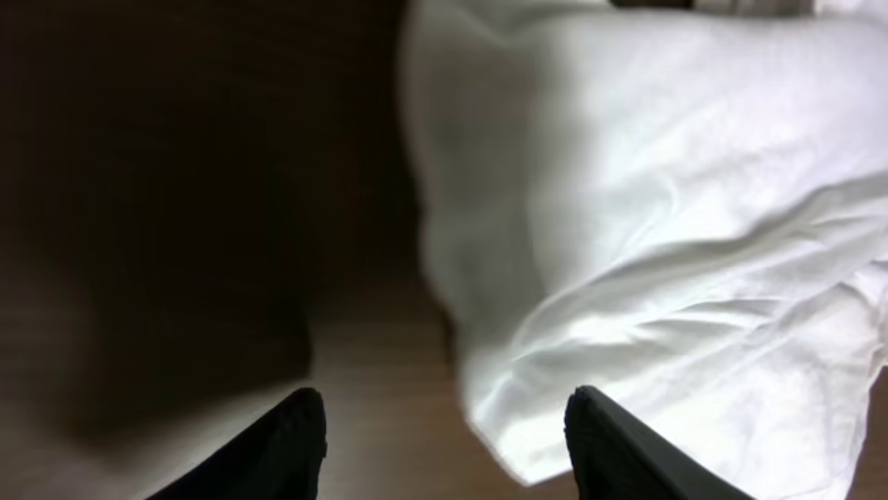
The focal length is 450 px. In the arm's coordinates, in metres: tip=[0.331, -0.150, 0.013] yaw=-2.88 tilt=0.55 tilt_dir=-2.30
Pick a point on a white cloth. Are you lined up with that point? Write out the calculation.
White cloth: pixel (648, 145)
Going straight down, the gripper lands at: (401, 367)
Offset right in the image ≈ 0.077 m
Offset up in the image ≈ 0.059 m
Image right, in the arm's axes = (cos(yaw), sin(yaw)) = (cos(-2.88), sin(-2.88)) = (-0.966, -0.259)
Image up, in the arm's axes = (-sin(yaw), cos(yaw)) = (0.259, -0.966)
Move = offset right * image right + offset up * image up = 0.077 * (-0.966, -0.259) + 0.059 * (0.259, -0.966) = (-0.059, -0.077) m
Target = tip + move = (0.331, -0.150) + (-0.059, -0.077) = (0.272, -0.227) m
Distance to move = sqrt((-0.059)^2 + (-0.077)^2) = 0.097 m
Lined up (within 0.02 m)? 0.097 >= 0.02, so no
